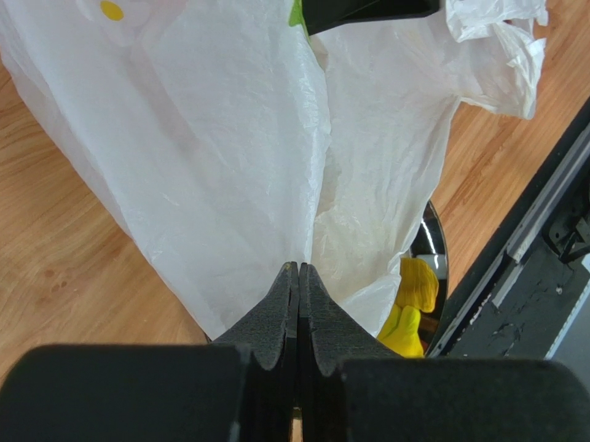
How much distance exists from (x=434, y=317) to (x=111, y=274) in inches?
10.56

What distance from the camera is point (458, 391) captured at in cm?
3.2

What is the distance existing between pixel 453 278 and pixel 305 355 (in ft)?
1.164

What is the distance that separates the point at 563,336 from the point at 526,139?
236 millimetres

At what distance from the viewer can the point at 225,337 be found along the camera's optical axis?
0.083m

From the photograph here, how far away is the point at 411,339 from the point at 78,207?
0.260m

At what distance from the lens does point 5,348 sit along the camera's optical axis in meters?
0.257

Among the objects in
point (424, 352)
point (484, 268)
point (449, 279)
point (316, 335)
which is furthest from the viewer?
point (484, 268)

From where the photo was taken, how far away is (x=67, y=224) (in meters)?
0.270

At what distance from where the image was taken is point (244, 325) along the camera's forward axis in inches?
3.57

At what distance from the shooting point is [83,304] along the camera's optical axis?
274mm

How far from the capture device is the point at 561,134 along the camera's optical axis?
0.460 meters

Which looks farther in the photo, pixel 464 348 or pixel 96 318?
pixel 464 348

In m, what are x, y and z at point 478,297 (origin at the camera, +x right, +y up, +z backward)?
(0.196, -0.082, -0.420)

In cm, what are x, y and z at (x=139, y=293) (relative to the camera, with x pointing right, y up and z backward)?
(-11.2, -5.2, -28.7)

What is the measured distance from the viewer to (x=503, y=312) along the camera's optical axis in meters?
0.425

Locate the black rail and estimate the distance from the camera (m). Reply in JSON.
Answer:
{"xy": [539, 266], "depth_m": 0.446}

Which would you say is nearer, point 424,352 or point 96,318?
point 96,318
